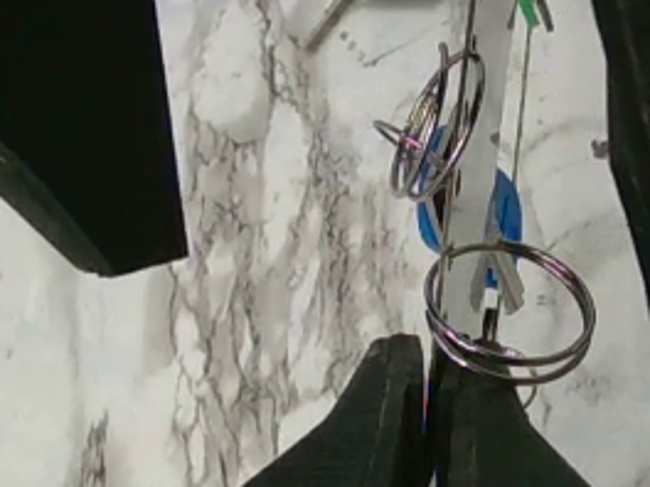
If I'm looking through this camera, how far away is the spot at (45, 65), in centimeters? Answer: ~12.0 cm
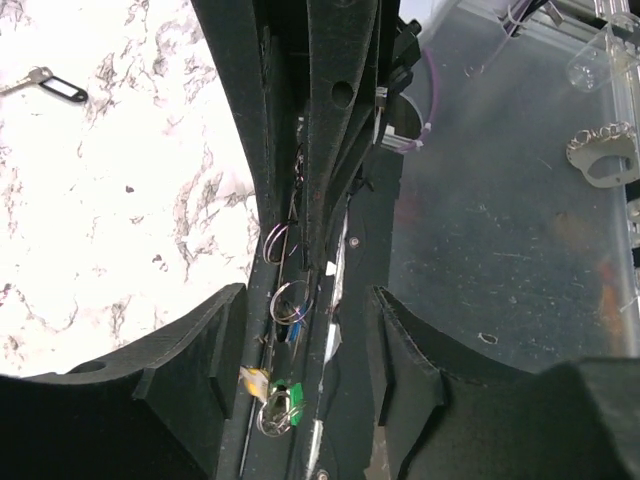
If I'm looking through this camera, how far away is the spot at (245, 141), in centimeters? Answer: ~15.4 cm
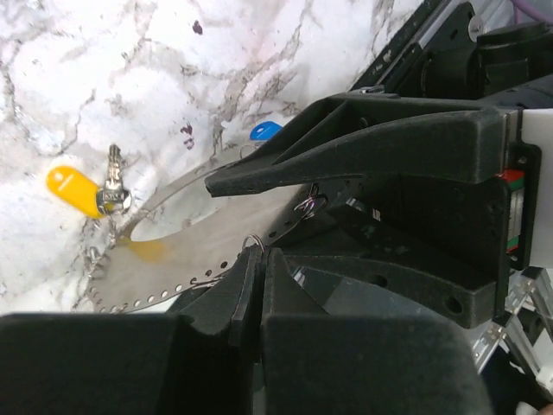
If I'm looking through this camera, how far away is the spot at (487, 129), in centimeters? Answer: ~9.7 cm
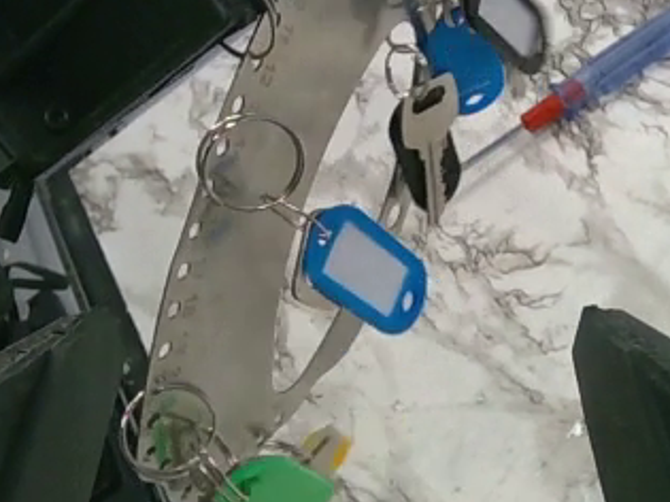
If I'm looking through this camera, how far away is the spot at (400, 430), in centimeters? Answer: ~43.8 cm
